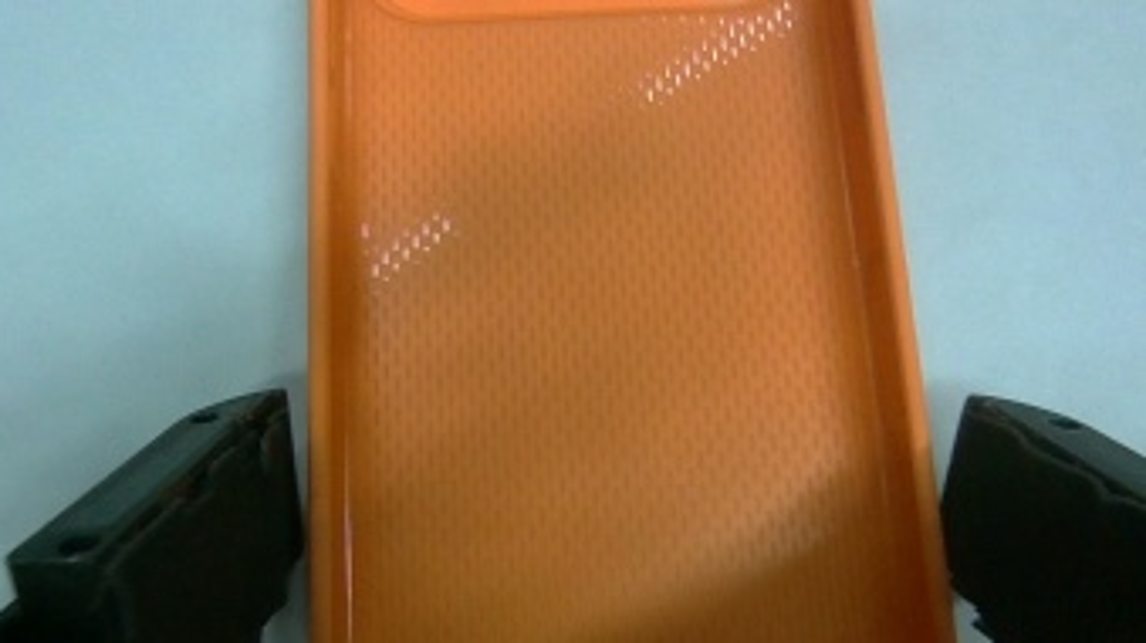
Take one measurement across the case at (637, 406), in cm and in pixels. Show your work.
Actual size: about 7.4 cm
Endpoints: (312, 406), (921, 406)
Apparent size = 921 - 312 = 609 px
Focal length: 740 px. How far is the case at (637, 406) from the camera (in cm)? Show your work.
Depth = focal length * actual size / apparent size = 740 * 7.4 / 609 = 9.0 cm
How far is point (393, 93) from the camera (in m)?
0.104
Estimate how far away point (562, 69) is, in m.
0.105
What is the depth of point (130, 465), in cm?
7.0
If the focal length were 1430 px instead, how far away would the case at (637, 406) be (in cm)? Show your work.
Depth = focal length * actual size / apparent size = 1430 * 7.4 / 609 = 17.4 cm
